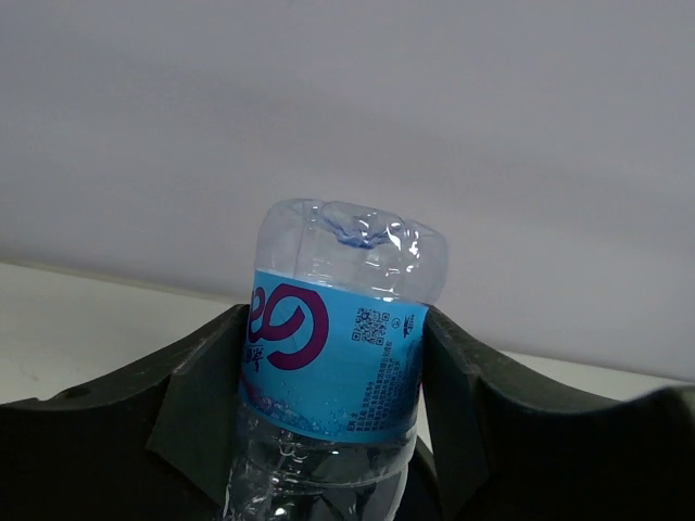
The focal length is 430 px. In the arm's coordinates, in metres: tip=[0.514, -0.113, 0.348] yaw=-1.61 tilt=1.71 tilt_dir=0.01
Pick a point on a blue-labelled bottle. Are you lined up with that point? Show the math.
Blue-labelled bottle: at (349, 274)
Where the gripper would land, going straight down: (333, 312)
Error right in the picture ≈ -0.003 m
Error up in the picture ≈ -0.013 m (measured in the arm's xy plane; from this camera angle, the point appears above the landing spot)
Picture right, in the arm's axes = (cos(yaw), sin(yaw)) = (cos(-1.61), sin(-1.61)) = (-0.039, -0.999)
Picture up, in the arm's axes = (-sin(yaw), cos(yaw)) = (0.999, -0.039)
Move = error right × picture right + error up × picture up = -0.003 × (-0.039, -0.999) + (-0.013) × (0.999, -0.039) = (-0.013, 0.004) m
New position = tip + move = (0.514, -0.113) + (-0.013, 0.004) = (0.501, -0.109) m
Length of the move = √((-0.013)² + 0.004²) = 0.014 m
Lined up (within 0.02 m)? 0.014 < 0.02, so yes
